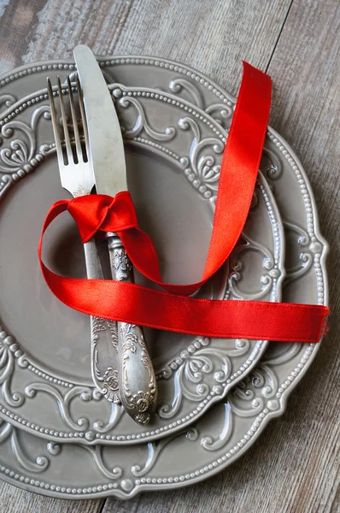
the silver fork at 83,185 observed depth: 0.53 metres
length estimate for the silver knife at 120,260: 0.24 metres
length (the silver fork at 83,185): 0.21 metres
